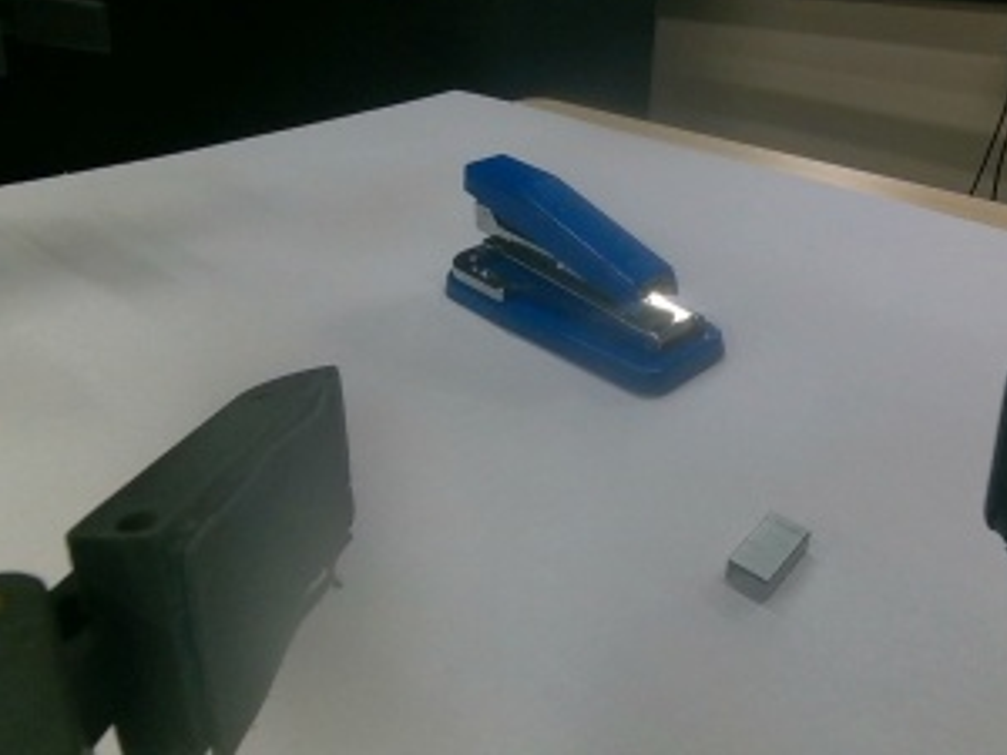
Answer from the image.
Would a ruler show the stapler at (558, 276) as wider than 0.03 metres?
Answer: Yes.
